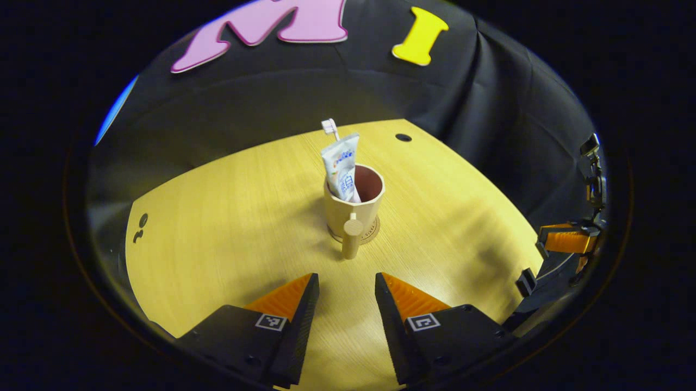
[INFO] measured depth of the pale wooden desktop at pixel 217,228: 24.9 centimetres.
[INFO] farther target (the spot at 411,260, the spot at 395,290): The spot at 411,260.
[INFO] the spot at 316,143 depth value: 43.6 centimetres.
[INFO] more distant: the spot at 326,96 or the spot at 396,144: The spot at 396,144.
[INFO] the spot at 315,156 camera depth: 40.1 centimetres.
[INFO] the pale wooden desktop at pixel 217,228 ↔ the spot at 378,280 distance: 29.1 centimetres.
